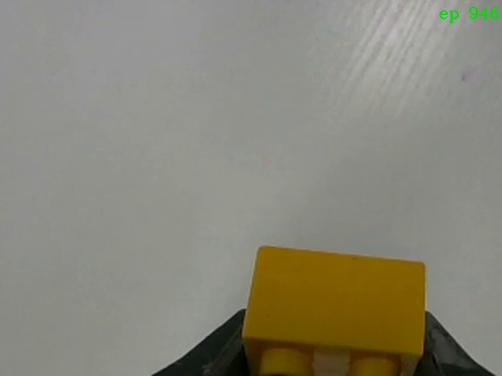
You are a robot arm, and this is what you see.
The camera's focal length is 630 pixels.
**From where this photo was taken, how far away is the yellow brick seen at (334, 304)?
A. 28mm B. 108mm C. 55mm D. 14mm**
B. 108mm

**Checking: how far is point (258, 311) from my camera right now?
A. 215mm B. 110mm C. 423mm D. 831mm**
B. 110mm

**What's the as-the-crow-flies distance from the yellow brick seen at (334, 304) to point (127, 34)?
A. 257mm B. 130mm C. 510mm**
A. 257mm

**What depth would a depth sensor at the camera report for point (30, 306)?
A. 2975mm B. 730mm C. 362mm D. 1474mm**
C. 362mm

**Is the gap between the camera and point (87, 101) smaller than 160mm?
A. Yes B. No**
B. No

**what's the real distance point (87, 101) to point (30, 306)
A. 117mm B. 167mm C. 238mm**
A. 117mm

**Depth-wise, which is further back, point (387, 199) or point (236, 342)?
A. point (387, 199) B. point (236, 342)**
A. point (387, 199)

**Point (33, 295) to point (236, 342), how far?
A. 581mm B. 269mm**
B. 269mm

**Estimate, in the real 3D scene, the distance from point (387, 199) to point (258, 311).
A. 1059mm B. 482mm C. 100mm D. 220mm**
D. 220mm

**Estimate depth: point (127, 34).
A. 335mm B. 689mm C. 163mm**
A. 335mm

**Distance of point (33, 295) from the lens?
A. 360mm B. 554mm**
A. 360mm

